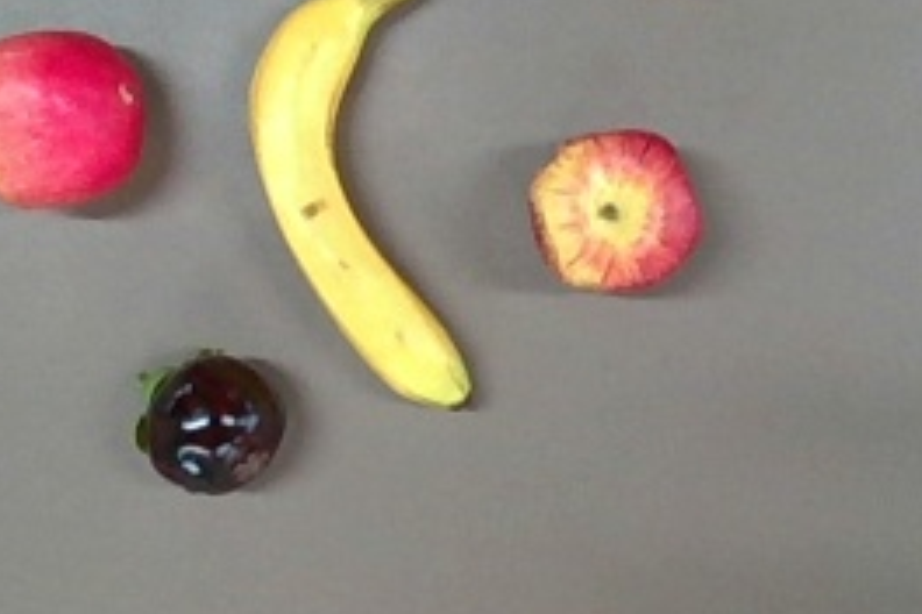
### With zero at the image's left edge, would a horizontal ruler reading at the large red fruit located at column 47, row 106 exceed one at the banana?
no

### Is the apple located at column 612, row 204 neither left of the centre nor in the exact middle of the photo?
yes

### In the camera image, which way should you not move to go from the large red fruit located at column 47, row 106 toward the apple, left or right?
left

